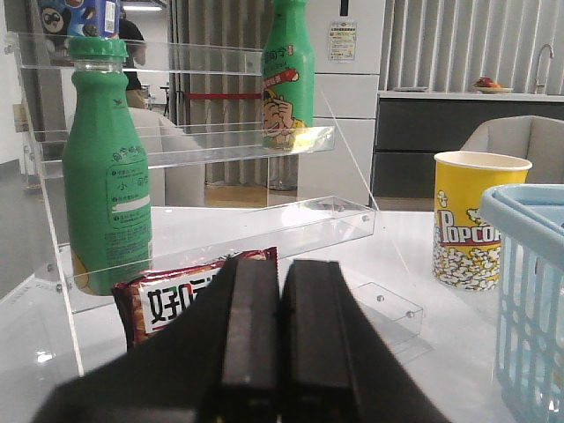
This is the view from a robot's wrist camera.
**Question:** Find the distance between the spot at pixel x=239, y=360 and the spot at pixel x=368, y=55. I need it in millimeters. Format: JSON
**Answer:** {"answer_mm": 3411}

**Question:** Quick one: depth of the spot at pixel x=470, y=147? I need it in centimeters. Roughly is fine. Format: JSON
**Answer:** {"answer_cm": 166}

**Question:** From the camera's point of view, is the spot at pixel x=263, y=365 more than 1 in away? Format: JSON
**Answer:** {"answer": true}

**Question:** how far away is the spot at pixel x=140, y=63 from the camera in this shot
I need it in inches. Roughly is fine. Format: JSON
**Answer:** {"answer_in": 20}

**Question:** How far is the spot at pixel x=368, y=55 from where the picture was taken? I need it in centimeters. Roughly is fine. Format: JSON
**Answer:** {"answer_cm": 325}

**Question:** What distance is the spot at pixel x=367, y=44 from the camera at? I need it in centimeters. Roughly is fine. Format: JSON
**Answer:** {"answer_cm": 323}

